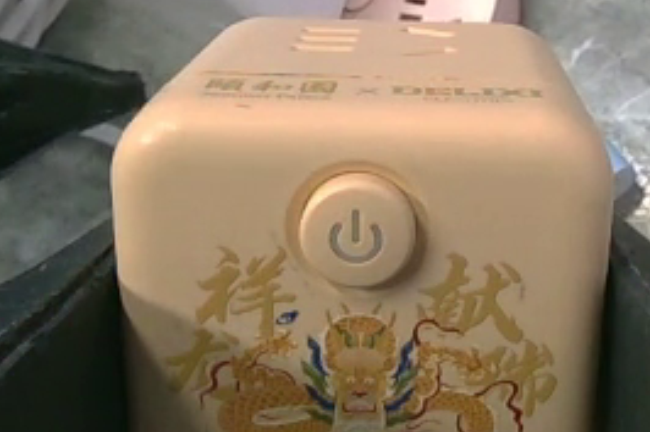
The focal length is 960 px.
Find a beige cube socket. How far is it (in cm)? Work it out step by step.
Pixel: (360, 152)
Edge pixels: (120, 275), (601, 288)
Apparent span = sqrt((601 - 120)**2 + (288 - 275)**2) = 481 px
Real span ~ 5.4 cm
Depth = focal length * real span / apparent span = 960 * 5.4 / 481 = 10.8 cm
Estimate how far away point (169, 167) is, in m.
0.104
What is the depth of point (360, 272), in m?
0.104
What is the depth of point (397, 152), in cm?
10.3
